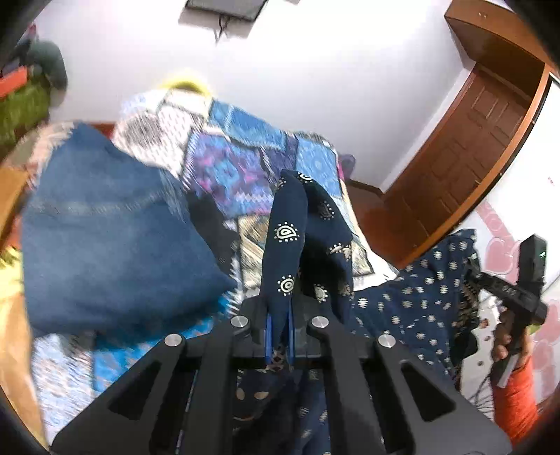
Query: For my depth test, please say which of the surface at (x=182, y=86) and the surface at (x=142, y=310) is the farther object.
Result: The surface at (x=182, y=86)
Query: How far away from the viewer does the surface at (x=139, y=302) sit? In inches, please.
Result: 6.0 in
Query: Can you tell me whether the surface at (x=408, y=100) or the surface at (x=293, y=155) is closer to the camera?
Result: The surface at (x=293, y=155)
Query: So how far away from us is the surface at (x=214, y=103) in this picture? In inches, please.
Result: 21.7 in
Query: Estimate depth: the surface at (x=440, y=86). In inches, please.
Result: 50.3 in
